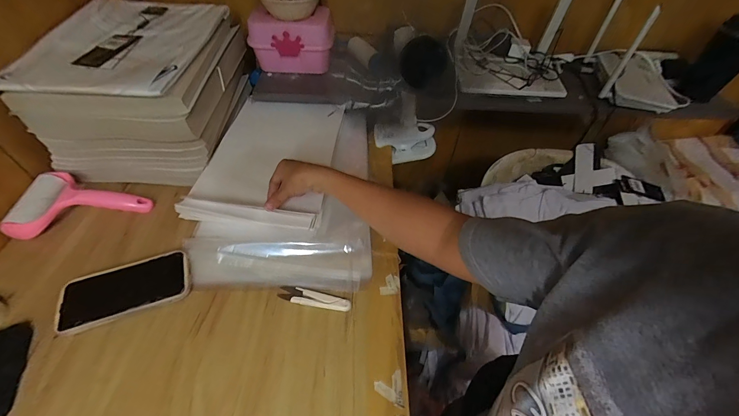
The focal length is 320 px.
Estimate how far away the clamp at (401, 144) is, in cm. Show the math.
Edge pixels: (375, 143), (435, 143)
True size across the line of sight ~ 13.1 cm
Apparent size = 435 - 375 = 60 px
Depth = focal length * true size / apparent size = 320 * 13.1 / 60 = 69.9 cm
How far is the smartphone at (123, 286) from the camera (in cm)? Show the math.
Edge pixels: (55, 314), (190, 269)
True size across the line of sight ~ 19.9 cm
Apparent size = sqrt((190 - 55)**2 + (314 - 269)**2) = 142 px
Depth = focal length * true size / apparent size = 320 * 19.9 / 142 = 44.8 cm
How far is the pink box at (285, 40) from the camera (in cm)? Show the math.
Edge pixels: (247, 40), (334, 40)
True size across the line of sight ~ 18.8 cm
Apparent size = 334 - 247 = 87 px
Depth = focal length * true size / apparent size = 320 * 18.8 / 87 = 69.1 cm
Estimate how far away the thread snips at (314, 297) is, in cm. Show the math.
Edge pixels: (278, 294), (351, 308)
True size across the line of sight ~ 10.5 cm
Apparent size = sqrt((351 - 278)**2 + (308 - 294)**2) = 74 px
Depth = focal length * true size / apparent size = 320 * 10.5 / 74 = 45.4 cm
